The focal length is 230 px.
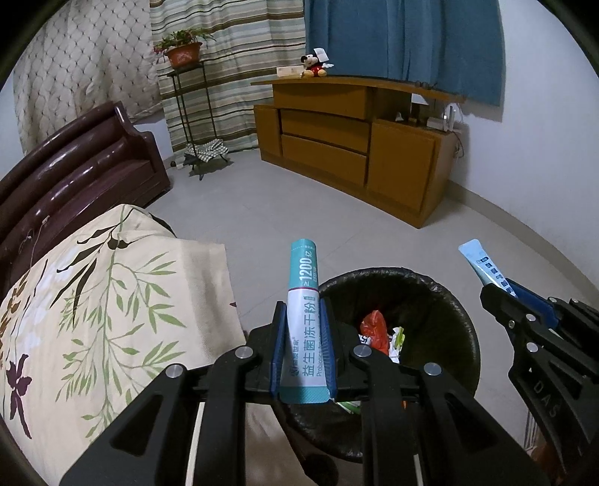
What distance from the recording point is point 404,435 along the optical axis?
1.59 inches

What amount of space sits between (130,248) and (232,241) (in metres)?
0.915

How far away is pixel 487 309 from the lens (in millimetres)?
114

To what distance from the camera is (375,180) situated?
111.1 cm

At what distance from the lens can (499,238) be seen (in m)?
1.004

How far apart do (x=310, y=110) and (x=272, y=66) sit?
91.2cm

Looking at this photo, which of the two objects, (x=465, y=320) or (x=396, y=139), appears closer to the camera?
(x=465, y=320)

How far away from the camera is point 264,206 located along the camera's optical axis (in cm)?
131.8

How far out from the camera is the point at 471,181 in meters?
1.143

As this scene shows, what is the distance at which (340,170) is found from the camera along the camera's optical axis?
49.49 inches

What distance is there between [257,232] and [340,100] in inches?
31.10

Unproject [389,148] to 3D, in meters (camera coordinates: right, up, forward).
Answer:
(0.402, 0.478, 0.936)

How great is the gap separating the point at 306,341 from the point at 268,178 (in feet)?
5.234

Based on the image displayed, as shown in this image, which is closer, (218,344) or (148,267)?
(218,344)

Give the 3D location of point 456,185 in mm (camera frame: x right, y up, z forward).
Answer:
(1017, 439, 1236)

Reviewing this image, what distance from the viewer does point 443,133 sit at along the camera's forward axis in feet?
2.569

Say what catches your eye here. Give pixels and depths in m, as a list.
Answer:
- round black-lined trash bin (449, 299): 0.248 m

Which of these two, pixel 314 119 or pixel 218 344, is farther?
pixel 314 119
